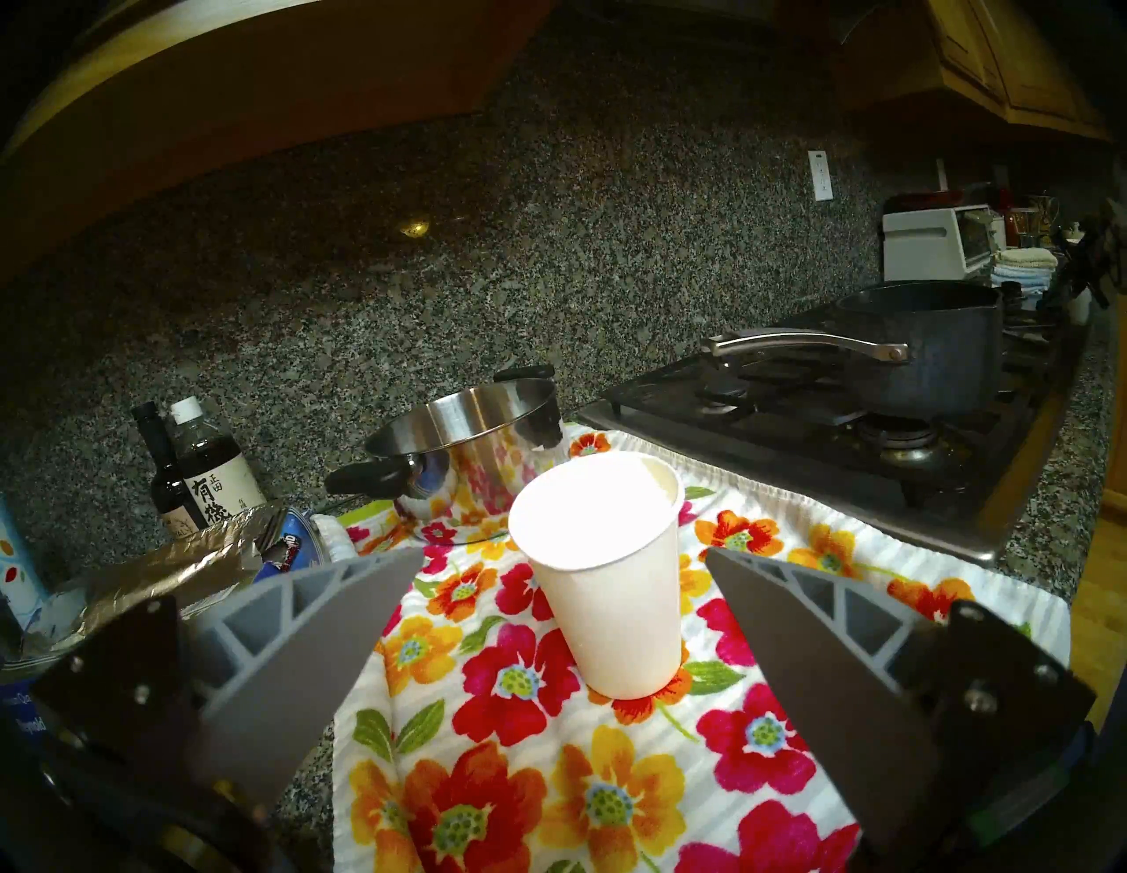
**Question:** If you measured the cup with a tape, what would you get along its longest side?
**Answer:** 12.4 cm

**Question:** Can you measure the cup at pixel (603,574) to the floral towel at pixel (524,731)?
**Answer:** 11.1 cm

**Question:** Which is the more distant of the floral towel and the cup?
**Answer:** the floral towel

